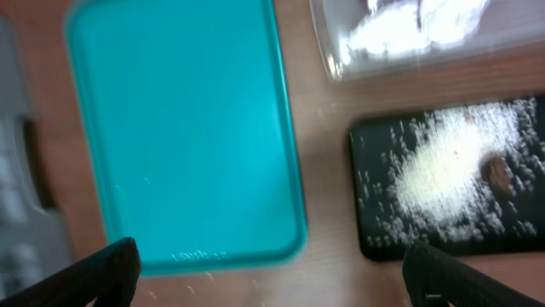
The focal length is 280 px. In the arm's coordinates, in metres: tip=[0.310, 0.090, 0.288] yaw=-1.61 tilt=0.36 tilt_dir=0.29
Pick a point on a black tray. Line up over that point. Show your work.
Black tray: pixel (519, 238)
Where the gripper would land: (296, 159)
Error right in the image ≈ 0.286 m
Error up in the image ≈ -0.097 m
Image right, in the arm's axes = (cos(yaw), sin(yaw)) = (cos(-1.61), sin(-1.61)) = (-0.039, -0.999)
Image up, in the arm's axes = (-sin(yaw), cos(yaw)) = (0.999, -0.039)
Move = error right * image right + error up * image up = 0.286 * (-0.039, -0.999) + (-0.097) * (0.999, -0.039) = (-0.108, -0.282) m
New position = tip + move = (0.310, 0.090) + (-0.108, -0.282) = (0.202, -0.192) m
Length of the move = sqrt((-0.108)^2 + (-0.282)^2) = 0.302 m
Lined up before moving (within 0.02 m)? 0.302 >= 0.02, so no
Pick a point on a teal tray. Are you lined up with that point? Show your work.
Teal tray: pixel (179, 69)
Where the gripper would land: (296, 159)
Error right in the image ≈ -0.169 m
Error up in the image ≈ 0.125 m
Image right, in the arm's axes = (cos(yaw), sin(yaw)) = (cos(-1.61), sin(-1.61)) = (-0.039, -0.999)
Image up, in the arm's axes = (-sin(yaw), cos(yaw)) = (0.999, -0.039)
Move = error right * image right + error up * image up = -0.169 * (-0.039, -0.999) + 0.125 * (0.999, -0.039) = (0.131, 0.164) m
New position = tip + move = (0.310, 0.090) + (0.131, 0.164) = (0.441, 0.254) m
Length of the move = sqrt(0.131^2 + 0.164^2) = 0.210 m
Lined up (within 0.02 m)? 0.210 >= 0.02, so no
